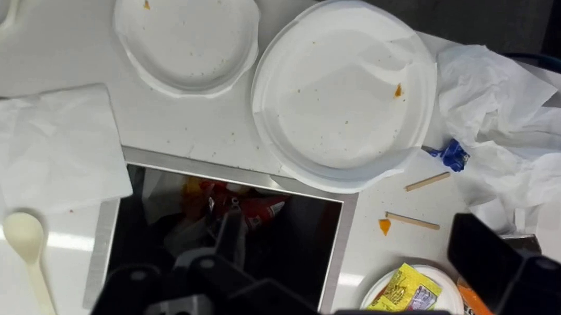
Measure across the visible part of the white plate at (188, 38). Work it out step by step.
Physical size ≈ 13.6 cm
Edges: (124, 47), (258, 47)
Size in pixels = 258 − 124 = 134 px
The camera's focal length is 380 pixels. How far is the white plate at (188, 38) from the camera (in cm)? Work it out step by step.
Distance = focal length × physical size ÷ size in pixels = 380 × 13.6 ÷ 134 = 38.6 cm
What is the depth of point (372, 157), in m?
0.464
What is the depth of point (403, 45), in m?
0.445
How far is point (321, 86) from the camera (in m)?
0.444
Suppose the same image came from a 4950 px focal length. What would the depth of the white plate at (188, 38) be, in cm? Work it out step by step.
Distance = focal length × physical size ÷ size in pixels = 4950 × 13.6 ÷ 134 = 502.4 cm
